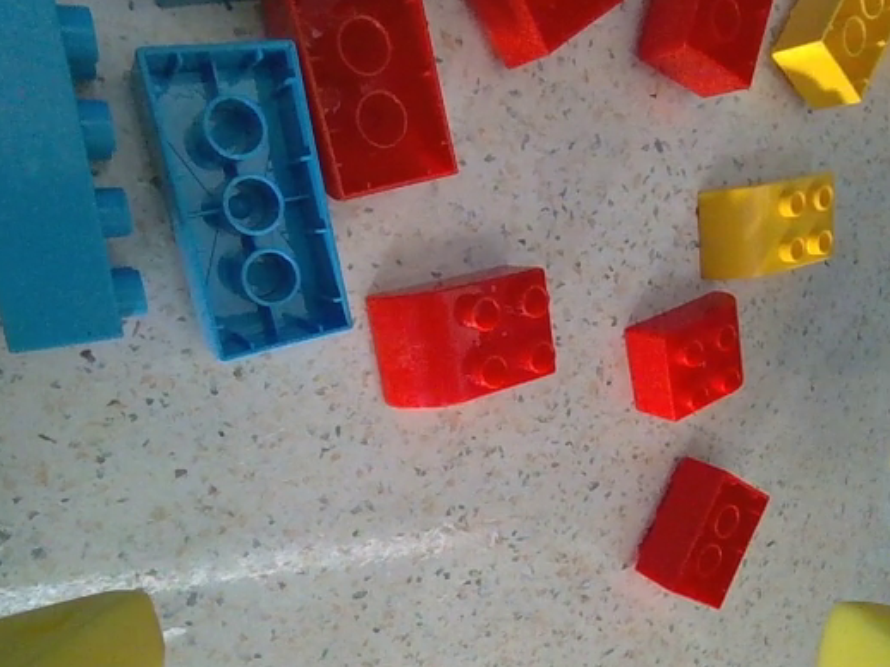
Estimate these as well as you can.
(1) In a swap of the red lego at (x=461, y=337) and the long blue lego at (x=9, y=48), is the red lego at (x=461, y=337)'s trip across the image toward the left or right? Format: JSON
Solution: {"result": "left"}
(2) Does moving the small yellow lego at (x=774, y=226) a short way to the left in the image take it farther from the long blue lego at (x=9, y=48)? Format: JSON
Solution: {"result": "no"}
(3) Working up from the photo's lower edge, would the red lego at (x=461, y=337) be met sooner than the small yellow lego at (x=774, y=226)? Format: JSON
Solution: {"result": "yes"}
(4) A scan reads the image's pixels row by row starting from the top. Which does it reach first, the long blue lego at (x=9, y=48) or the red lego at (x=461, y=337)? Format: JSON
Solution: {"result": "the long blue lego"}
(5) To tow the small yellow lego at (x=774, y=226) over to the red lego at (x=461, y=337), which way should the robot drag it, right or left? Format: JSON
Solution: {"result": "left"}
